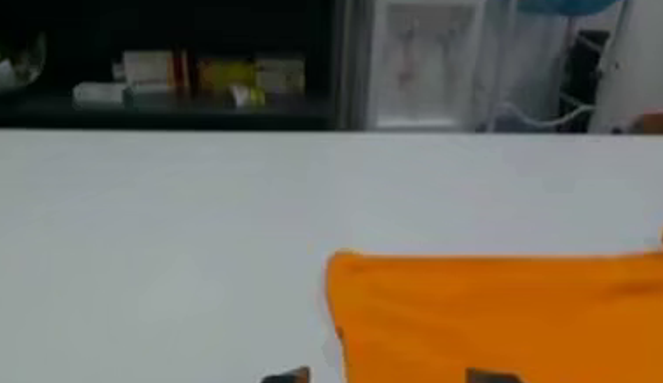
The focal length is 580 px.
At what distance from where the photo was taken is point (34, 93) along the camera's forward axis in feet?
5.431

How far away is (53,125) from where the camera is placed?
166.3cm

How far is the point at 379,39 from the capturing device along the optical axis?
1.505 m

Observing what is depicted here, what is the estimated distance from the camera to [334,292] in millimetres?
440

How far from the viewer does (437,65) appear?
157.9cm

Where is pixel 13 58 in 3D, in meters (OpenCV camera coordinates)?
(-0.874, -0.359, 1.679)

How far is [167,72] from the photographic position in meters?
1.733

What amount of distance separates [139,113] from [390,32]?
705mm

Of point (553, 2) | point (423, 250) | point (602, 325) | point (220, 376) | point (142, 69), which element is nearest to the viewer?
point (220, 376)

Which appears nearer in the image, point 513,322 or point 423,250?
point 513,322

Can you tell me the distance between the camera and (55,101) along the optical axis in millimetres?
1632

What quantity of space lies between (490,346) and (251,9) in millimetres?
1544

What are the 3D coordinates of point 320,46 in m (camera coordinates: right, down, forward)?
(-0.032, -0.436, 1.825)

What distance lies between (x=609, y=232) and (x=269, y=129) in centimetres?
132.4

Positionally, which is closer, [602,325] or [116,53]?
[602,325]

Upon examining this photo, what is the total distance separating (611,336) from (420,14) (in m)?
1.217

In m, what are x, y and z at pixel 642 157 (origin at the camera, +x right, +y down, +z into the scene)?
(0.386, -0.042, 0.701)

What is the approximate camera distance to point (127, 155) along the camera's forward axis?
2.066 ft

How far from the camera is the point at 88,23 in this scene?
173.8 cm

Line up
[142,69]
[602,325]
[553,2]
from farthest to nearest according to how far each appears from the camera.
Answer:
[142,69]
[553,2]
[602,325]

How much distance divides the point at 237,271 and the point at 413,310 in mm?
143

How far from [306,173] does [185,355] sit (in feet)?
0.901

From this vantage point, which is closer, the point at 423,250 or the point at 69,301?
the point at 69,301
